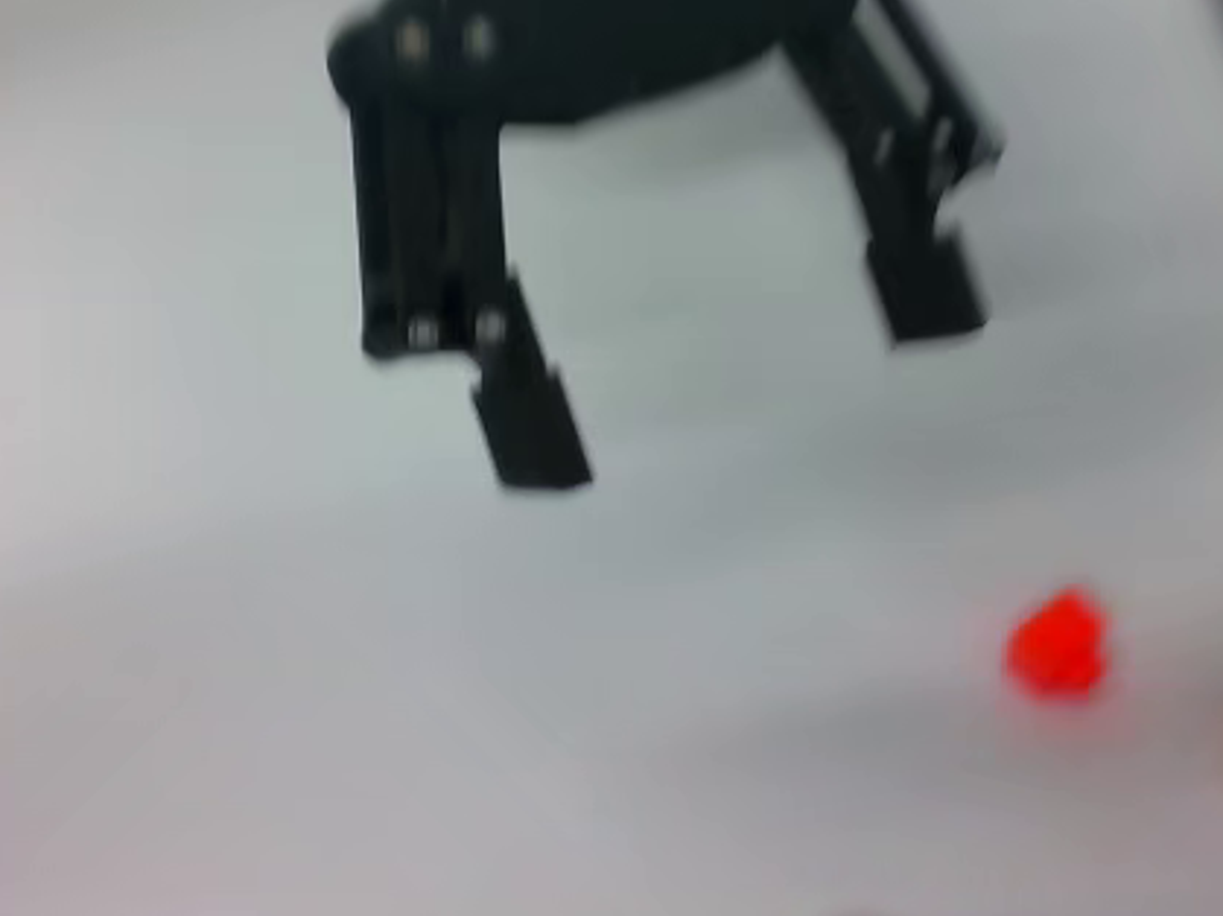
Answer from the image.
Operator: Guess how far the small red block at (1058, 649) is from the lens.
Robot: Looks like 0.337 meters.
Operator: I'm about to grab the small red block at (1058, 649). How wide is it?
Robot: Around 0.019 meters, I'd say.
